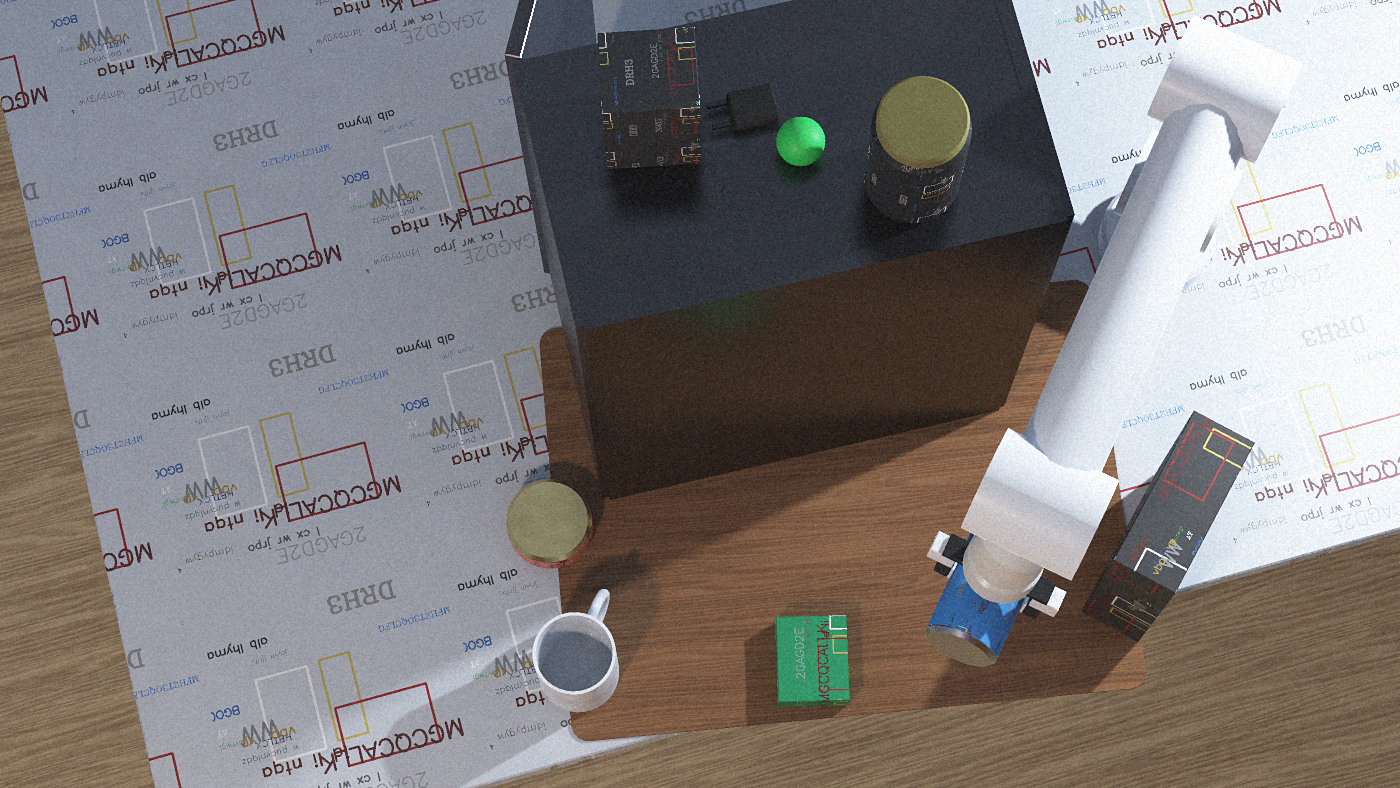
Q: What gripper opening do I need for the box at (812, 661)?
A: 0.07 m.
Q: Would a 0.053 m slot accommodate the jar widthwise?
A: No.
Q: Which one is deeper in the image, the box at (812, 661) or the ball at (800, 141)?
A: The box.
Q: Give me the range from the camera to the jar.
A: 2.10 m.
